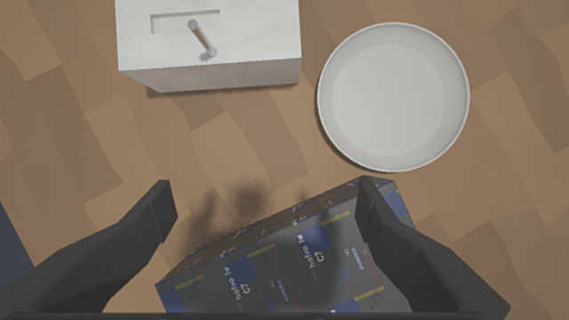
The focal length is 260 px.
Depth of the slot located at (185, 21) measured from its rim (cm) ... 0.5 cm
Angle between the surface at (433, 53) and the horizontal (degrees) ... 34 deg
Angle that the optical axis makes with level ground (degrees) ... 88 deg
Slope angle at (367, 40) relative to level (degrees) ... 35 deg
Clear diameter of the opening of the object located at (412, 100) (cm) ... 14.7 cm
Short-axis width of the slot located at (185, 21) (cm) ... 1.7 cm
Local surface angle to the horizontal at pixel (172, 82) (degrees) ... 90 deg
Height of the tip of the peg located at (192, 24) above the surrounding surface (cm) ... 4.4 cm
